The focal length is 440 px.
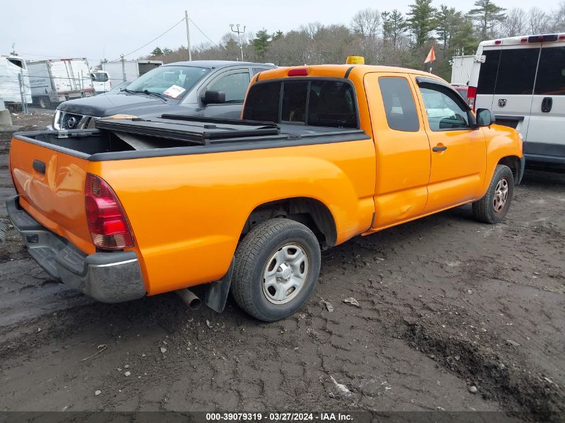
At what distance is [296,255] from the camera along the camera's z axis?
3.42 metres

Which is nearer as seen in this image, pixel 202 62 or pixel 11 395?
pixel 11 395

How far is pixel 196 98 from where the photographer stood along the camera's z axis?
684cm

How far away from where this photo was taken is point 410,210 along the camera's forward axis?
432 cm

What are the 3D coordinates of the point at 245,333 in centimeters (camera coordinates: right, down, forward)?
(-27, 90, 327)

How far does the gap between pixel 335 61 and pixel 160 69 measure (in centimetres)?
3965

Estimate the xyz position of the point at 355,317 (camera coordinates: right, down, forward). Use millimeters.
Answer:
(574, 838, 3502)

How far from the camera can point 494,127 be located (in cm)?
546

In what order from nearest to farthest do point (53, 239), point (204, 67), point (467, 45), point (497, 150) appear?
point (53, 239)
point (497, 150)
point (204, 67)
point (467, 45)

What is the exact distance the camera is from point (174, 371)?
2.84m

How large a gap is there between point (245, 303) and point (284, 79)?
2.45 m

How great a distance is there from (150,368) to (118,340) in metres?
0.44

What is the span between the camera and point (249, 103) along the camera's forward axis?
198 inches

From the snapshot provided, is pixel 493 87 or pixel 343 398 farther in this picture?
pixel 493 87

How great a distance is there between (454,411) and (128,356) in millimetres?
2064

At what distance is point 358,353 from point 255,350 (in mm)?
700

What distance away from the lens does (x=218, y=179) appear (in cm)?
278

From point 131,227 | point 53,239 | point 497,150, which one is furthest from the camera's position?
point 497,150

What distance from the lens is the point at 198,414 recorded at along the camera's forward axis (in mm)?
2467

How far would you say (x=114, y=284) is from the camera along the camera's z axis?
2.53 metres

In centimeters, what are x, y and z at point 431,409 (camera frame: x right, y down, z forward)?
(84, 112, 251)

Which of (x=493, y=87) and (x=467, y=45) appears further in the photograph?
(x=467, y=45)

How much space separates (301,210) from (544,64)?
6.01m
